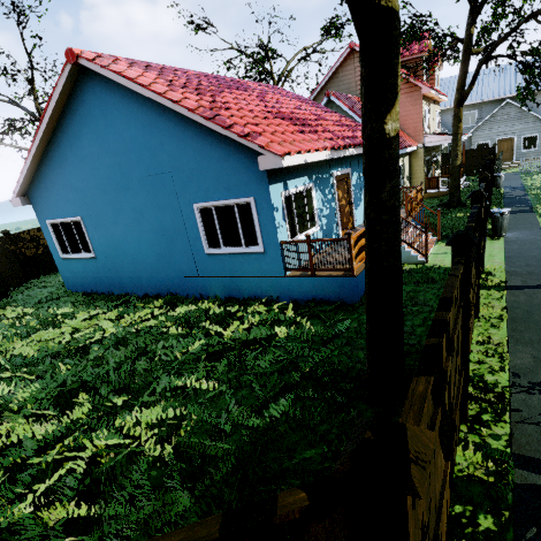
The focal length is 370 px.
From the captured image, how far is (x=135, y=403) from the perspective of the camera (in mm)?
6862

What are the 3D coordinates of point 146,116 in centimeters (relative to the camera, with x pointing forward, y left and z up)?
(1052, 317, 396)

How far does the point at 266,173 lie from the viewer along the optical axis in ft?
30.2

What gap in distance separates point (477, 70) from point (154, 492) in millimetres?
20252

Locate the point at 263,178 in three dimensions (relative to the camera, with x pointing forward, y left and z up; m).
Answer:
(9.30, 0.14, 2.18)

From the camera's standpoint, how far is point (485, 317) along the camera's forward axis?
291 inches

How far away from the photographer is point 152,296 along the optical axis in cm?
1275

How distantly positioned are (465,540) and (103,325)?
1021 cm

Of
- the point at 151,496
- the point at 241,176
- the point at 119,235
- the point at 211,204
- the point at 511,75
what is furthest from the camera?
the point at 511,75

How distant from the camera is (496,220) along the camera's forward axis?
12900 mm

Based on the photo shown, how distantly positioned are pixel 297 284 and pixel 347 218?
5206 millimetres

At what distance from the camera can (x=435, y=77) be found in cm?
2664

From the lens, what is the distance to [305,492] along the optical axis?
54.3 inches

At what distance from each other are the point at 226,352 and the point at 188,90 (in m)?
7.18

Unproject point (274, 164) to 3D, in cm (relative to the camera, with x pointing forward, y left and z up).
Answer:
(868, -13, 237)

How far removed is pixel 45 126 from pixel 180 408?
10.2 meters

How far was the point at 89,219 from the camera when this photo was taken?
13.2m

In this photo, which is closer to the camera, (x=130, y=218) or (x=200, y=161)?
(x=200, y=161)

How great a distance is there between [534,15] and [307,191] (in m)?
12.3

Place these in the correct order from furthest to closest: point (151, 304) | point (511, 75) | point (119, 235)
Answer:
point (511, 75), point (119, 235), point (151, 304)

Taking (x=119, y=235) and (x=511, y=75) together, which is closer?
(x=119, y=235)

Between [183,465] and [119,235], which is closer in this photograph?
[183,465]

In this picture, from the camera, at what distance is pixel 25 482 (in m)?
5.16
